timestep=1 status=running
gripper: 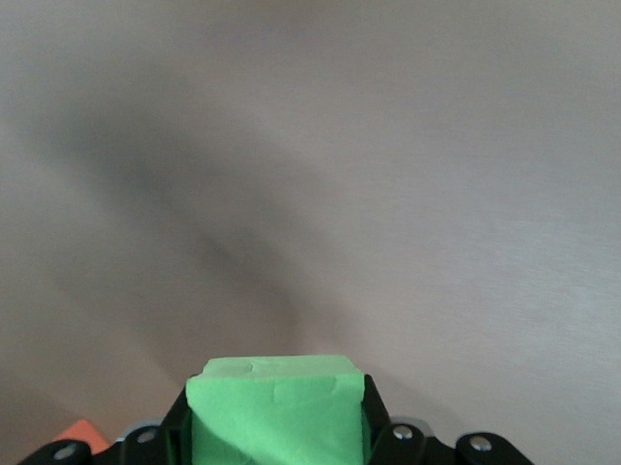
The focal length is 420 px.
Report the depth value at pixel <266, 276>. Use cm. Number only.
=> 23.8
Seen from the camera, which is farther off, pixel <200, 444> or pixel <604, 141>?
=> pixel <604, 141>
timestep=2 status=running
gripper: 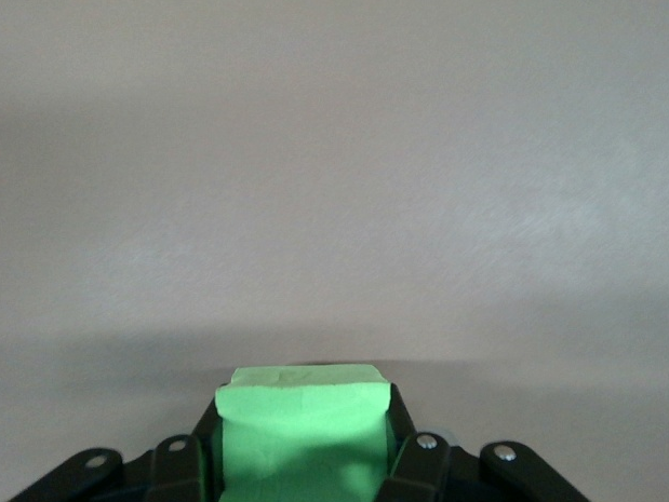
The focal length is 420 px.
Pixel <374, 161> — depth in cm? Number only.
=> 22.3
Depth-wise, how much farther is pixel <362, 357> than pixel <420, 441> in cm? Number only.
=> 10.1
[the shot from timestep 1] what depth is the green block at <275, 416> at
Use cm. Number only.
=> 12.6
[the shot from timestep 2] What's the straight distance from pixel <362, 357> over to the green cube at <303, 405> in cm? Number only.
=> 9.2
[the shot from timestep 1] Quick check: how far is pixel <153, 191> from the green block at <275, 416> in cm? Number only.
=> 16.7
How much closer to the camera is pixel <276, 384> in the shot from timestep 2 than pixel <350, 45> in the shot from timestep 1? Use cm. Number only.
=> 9.5
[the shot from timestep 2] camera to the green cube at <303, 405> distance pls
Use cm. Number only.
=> 12.7
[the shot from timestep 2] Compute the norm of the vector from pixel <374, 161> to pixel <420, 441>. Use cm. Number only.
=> 14.8
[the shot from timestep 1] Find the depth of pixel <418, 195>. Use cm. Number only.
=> 22.5
